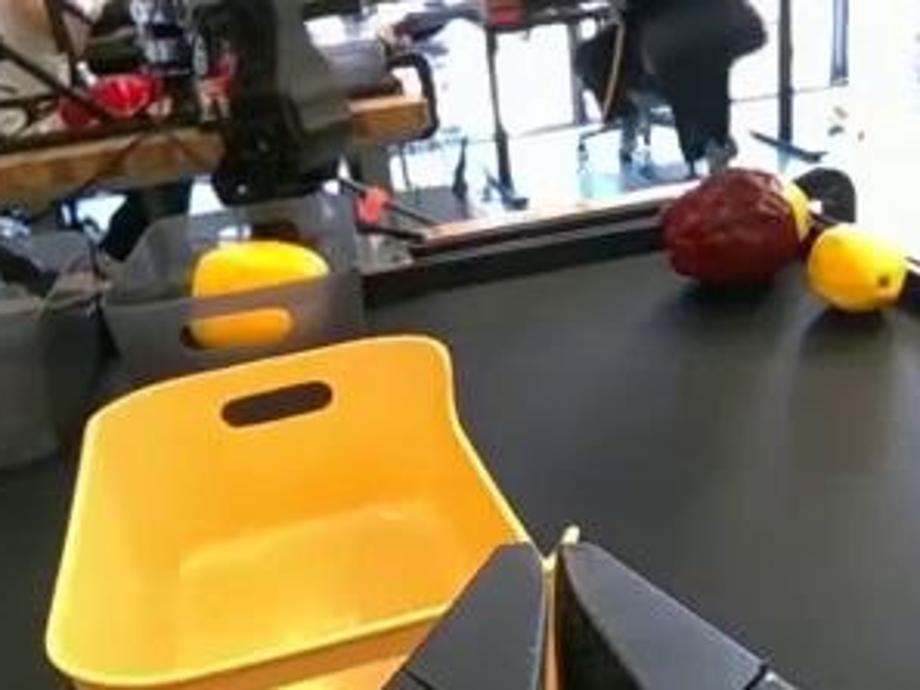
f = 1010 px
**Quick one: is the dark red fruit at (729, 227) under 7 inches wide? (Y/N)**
Y

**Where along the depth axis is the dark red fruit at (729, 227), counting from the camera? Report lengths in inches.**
24.6 inches

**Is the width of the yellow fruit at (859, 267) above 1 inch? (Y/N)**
Y

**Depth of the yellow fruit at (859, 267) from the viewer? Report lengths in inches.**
22.5 inches

